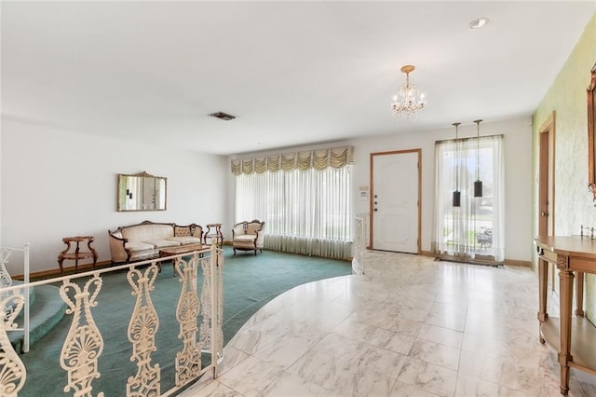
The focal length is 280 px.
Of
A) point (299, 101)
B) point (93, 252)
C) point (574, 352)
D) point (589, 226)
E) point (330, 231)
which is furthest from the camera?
point (330, 231)

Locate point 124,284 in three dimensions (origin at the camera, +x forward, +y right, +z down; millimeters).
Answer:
(4543, -2822, 1399)

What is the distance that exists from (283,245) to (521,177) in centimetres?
522

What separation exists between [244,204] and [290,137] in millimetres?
3055

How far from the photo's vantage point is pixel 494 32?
2.34 metres

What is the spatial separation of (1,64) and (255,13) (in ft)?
9.01

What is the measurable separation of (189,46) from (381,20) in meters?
1.66

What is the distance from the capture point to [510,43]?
8.23 ft

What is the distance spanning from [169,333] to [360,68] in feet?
11.2

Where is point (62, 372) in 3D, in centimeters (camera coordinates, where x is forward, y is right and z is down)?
(225, -189, 140)

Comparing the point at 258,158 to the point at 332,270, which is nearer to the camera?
the point at 332,270

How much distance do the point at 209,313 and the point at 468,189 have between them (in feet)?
16.8

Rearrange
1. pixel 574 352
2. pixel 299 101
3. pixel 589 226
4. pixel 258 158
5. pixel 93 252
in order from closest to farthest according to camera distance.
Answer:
pixel 574 352 → pixel 589 226 → pixel 299 101 → pixel 93 252 → pixel 258 158

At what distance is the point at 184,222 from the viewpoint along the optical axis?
7598mm

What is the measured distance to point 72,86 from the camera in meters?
3.36

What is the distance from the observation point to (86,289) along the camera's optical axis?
1.40 m

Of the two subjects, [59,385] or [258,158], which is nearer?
[59,385]

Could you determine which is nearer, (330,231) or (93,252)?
(93,252)

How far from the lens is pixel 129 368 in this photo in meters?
2.28

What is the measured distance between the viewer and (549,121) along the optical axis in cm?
356

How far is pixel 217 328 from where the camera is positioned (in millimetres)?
2182

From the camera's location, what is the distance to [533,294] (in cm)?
357

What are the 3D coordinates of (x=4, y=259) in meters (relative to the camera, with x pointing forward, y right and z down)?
(2.90, -3.05, 0.63)
